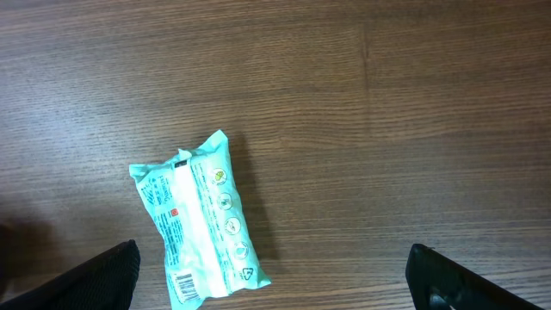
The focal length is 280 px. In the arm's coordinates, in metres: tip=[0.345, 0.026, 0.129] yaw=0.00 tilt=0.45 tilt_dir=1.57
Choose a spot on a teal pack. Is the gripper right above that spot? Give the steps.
Teal pack: pixel (186, 185)
Spot straight below the gripper: (273, 200)
Offset right in the image ~ -0.064 m
Offset up in the image ~ 0.014 m
Image right, in the arm's axes = (cos(yaw), sin(yaw)) = (cos(0.00), sin(0.00)) = (1.000, 0.000)
Image up, in the arm's axes = (-sin(yaw), cos(yaw)) = (0.000, 1.000)
Move = offset right * image right + offset up * image up = -0.064 * (1.000, 0.000) + 0.014 * (0.000, 1.000) = (-0.064, 0.014) m
Target = tip + move = (0.345, 0.026) + (-0.064, 0.014) = (0.281, 0.040) m
Length of the move = sqrt((-0.064)**2 + 0.014**2) = 0.066 m
Lined up (within 0.02 m)? 0.066 >= 0.02, so no
